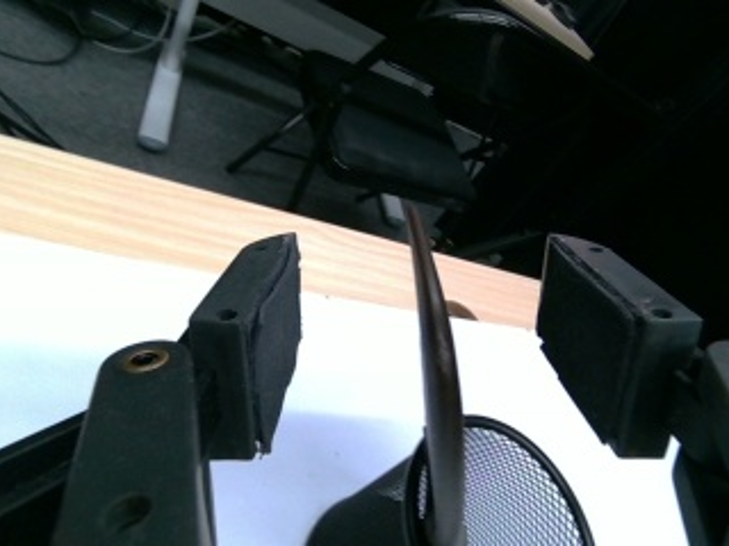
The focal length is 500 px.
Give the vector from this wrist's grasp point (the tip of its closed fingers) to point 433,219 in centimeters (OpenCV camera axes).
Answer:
(21.9, -18.1, 153.8)

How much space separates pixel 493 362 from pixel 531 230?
112.2cm

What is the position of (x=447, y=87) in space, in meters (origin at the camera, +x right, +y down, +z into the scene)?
(0.156, -0.346, 0.914)

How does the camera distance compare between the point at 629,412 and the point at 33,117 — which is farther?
the point at 33,117

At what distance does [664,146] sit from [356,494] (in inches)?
49.27

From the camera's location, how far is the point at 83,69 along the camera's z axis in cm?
134.6

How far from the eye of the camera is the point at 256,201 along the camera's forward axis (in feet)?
4.441

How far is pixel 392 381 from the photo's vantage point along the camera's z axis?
1.089 feet

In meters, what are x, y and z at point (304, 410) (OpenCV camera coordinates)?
(-0.034, 0.079, 0.284)

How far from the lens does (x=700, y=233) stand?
3.702 feet

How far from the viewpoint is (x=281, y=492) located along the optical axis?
0.249 m

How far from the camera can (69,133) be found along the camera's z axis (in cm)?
118.8

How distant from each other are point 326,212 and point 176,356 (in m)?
1.421

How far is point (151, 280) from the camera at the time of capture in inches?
11.33

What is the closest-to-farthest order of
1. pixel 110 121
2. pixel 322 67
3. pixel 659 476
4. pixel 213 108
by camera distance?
pixel 659 476, pixel 322 67, pixel 110 121, pixel 213 108

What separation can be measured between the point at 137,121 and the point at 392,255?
114.0cm

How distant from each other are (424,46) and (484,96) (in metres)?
0.211

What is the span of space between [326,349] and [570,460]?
21.2 cm

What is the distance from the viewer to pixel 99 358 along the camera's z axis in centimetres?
24.6

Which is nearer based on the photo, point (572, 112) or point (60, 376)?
point (60, 376)

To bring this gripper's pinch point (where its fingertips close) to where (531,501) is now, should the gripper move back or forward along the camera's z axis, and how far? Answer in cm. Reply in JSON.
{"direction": "forward", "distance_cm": 10.2}

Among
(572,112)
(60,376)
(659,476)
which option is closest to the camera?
(60,376)

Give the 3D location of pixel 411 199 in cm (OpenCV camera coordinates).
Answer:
(10.2, -16.0, 106.4)

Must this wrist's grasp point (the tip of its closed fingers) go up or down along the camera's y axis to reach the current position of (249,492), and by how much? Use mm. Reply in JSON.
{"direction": "down", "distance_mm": 104}

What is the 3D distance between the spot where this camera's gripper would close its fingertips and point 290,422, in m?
0.192

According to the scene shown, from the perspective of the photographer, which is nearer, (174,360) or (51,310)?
(174,360)

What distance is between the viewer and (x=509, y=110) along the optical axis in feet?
3.263
